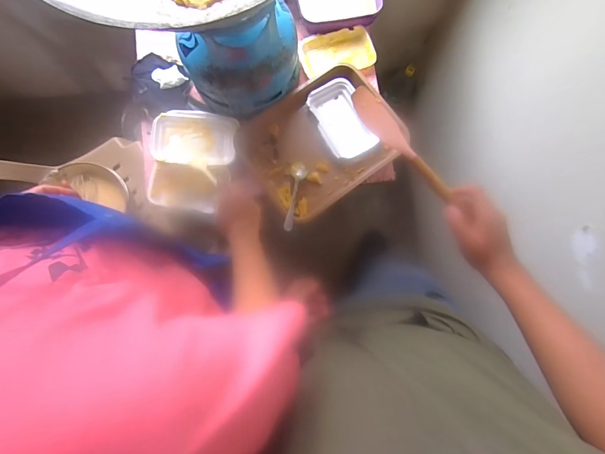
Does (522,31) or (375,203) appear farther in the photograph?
(375,203)

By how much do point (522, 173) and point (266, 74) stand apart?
2.251ft

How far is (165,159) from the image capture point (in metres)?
0.823

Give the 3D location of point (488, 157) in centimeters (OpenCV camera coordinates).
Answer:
(55.0, -20.7, 100.7)

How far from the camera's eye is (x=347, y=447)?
9.80 inches

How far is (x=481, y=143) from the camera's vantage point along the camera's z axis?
40.57 inches

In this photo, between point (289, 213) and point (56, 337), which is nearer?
point (56, 337)

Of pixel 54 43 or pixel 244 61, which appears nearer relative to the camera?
pixel 244 61

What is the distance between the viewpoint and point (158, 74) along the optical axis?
3.014 ft

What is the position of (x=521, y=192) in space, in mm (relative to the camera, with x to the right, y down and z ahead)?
(577, -92, 892)

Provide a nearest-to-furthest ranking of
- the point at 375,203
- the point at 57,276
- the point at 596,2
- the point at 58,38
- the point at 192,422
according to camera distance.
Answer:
the point at 192,422 → the point at 57,276 → the point at 596,2 → the point at 375,203 → the point at 58,38

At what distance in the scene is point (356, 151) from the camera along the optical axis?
85.0 cm

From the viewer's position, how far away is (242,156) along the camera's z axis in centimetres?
84.5

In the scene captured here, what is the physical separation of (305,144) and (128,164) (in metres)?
0.740

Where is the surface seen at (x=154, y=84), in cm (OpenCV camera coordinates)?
(-39.4, -38.2, 92.8)

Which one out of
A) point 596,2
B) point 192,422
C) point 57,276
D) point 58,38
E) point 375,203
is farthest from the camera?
point 58,38

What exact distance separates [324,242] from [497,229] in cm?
105.7

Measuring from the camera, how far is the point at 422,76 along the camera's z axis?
1.372 metres

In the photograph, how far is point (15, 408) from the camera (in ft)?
0.434

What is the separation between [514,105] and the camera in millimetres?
889

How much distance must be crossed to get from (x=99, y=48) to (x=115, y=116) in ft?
1.130

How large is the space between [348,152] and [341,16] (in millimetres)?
443

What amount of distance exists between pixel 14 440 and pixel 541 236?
0.991 meters
